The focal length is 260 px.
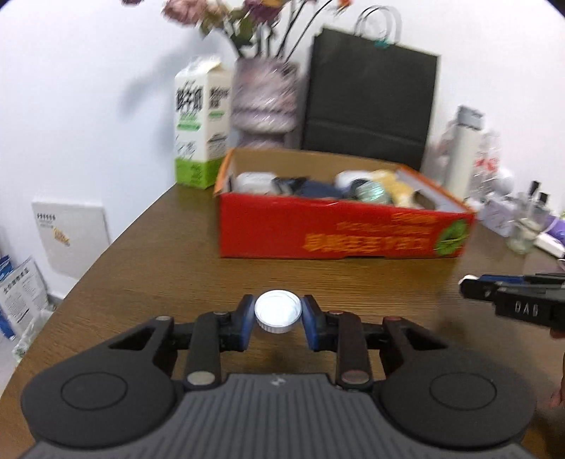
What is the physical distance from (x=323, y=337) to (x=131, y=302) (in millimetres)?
179

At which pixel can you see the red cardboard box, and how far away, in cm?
(339, 243), 27.6 cm

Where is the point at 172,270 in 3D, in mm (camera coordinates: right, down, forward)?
(-106, 34, 246)

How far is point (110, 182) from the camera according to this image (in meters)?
0.659

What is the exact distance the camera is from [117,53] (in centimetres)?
47.8

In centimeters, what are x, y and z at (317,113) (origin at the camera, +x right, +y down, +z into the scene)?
(7.2, -23.4, 46.2)

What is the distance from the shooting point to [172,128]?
588mm

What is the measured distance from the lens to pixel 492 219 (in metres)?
0.443

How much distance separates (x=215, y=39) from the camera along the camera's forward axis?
0.480m

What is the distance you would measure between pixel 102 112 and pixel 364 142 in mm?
686

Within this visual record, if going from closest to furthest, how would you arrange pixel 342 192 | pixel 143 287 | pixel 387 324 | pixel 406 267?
1. pixel 387 324
2. pixel 143 287
3. pixel 406 267
4. pixel 342 192

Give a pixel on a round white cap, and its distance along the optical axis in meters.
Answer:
(278,311), 0.139 meters

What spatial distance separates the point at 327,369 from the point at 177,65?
676 millimetres

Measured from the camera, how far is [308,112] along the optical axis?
1.521 ft

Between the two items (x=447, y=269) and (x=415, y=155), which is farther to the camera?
(x=415, y=155)

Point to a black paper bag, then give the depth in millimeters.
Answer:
(367, 98), 445 millimeters

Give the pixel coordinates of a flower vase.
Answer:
(264, 102)

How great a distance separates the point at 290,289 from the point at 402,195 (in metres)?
0.276

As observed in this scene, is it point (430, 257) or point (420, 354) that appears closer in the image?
point (420, 354)

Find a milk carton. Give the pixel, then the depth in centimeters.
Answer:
(201, 123), 38.8 centimeters

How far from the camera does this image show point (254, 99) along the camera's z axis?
439 millimetres

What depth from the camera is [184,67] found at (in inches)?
20.21
